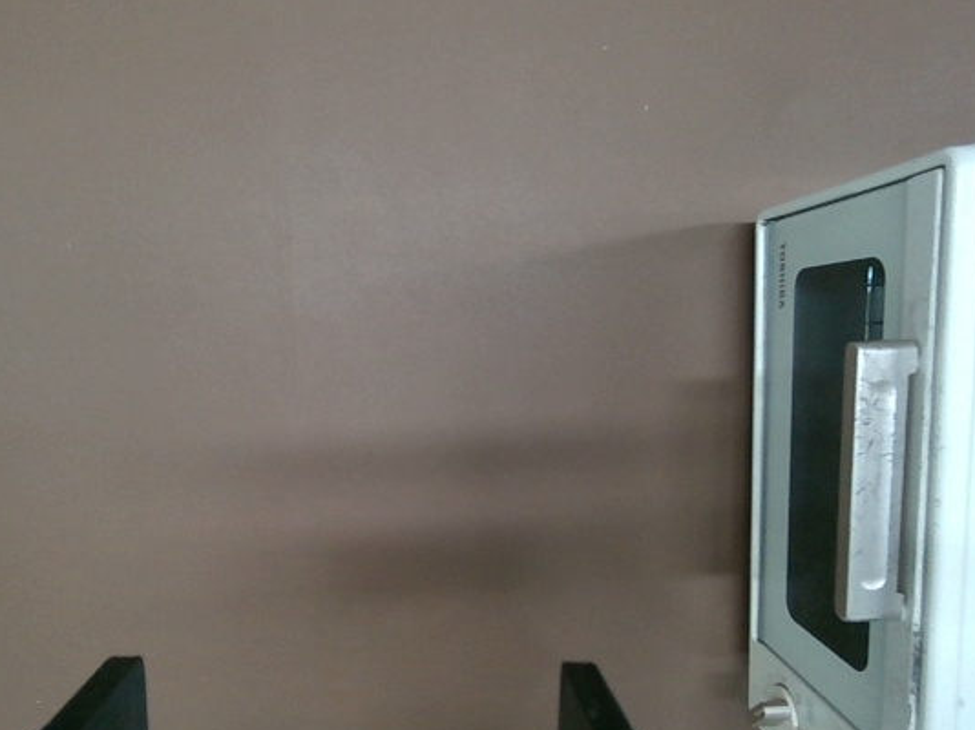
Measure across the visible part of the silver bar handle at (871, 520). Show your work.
Physical size ≈ 13.3 cm
Edge pixels: (866, 618), (882, 341)
Apparent size = √((882 − 866)² + (618 − 341)²) = 277 px
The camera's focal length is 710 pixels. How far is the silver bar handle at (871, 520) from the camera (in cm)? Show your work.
Depth = focal length × physical size / apparent size = 710 × 13.3 / 277 = 34.1 cm
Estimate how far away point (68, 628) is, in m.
0.537
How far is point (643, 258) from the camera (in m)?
0.500
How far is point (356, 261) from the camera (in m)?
0.502
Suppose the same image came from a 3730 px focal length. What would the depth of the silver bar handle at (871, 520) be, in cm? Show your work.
Depth = focal length × physical size / apparent size = 3730 × 13.3 / 277 = 179.1 cm
